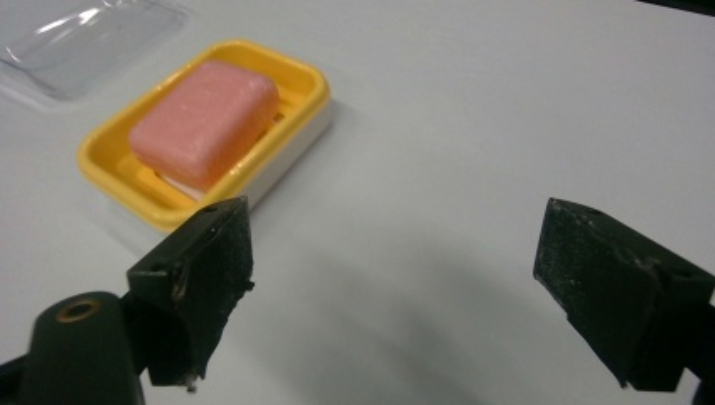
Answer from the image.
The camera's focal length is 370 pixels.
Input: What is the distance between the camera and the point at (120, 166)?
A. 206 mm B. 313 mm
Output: A
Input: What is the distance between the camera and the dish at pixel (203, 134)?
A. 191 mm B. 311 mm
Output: A
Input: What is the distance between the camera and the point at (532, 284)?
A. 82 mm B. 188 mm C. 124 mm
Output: B
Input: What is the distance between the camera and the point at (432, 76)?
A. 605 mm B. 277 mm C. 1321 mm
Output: B
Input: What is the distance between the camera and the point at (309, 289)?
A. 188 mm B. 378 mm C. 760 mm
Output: A
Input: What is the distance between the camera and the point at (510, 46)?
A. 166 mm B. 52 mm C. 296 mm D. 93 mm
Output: C
